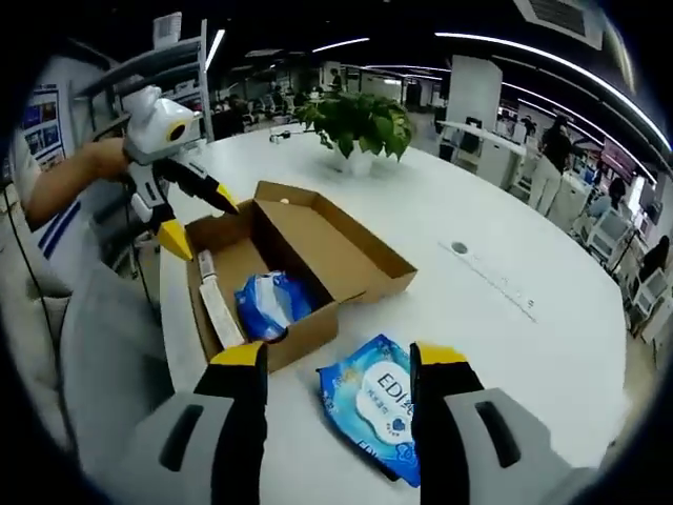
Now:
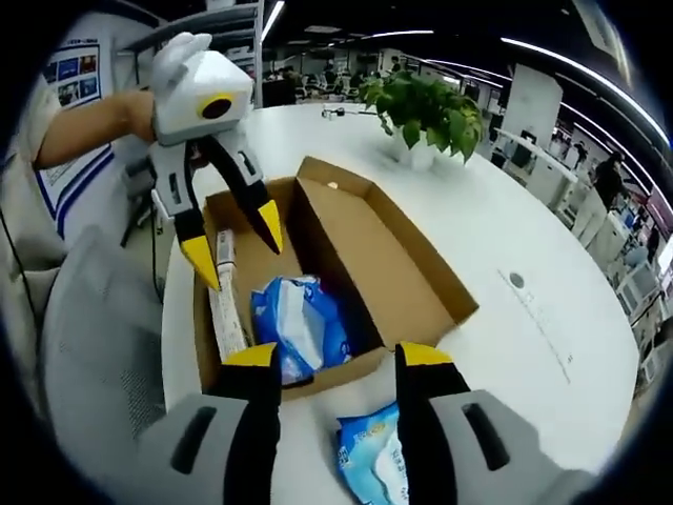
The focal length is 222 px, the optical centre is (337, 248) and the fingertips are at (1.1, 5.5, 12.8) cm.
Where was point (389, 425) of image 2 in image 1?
[361, 371]
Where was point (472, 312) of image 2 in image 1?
[412, 275]
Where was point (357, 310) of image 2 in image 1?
[312, 284]
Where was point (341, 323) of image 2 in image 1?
[304, 297]
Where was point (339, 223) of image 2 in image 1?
[293, 229]
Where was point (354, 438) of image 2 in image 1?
[333, 383]
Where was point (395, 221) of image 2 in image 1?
[340, 220]
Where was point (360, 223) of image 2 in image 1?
[310, 226]
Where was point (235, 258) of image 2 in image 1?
[215, 270]
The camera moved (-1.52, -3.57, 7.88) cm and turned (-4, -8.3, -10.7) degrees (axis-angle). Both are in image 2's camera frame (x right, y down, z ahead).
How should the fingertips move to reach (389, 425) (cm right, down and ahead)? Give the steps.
Same point in image 1: (361, 371)
Lens distortion: too large to triangulate
Depth ≈ 15.1 cm
Right of the camera ≈ 4.7 cm
Down from the camera ≈ 16.2 cm
Offset = (right, down, depth) - fingertips = (4.7, 16.2, 15.1) - (1.1, 5.5, 12.8) = (3.6, 10.7, 2.3) cm
Between the fingers? no
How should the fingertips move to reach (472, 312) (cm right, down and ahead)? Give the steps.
Same point in image 1: (412, 275)
Lens distortion: too large to triangulate
Depth ≈ 23.1 cm
Right of the camera ≈ 16.8 cm
Down from the camera ≈ 8.0 cm
Offset = (right, down, depth) - fingertips = (16.8, 8.0, 23.1) - (1.1, 5.5, 12.8) = (15.7, 2.5, 10.3) cm
Between the fingers? no
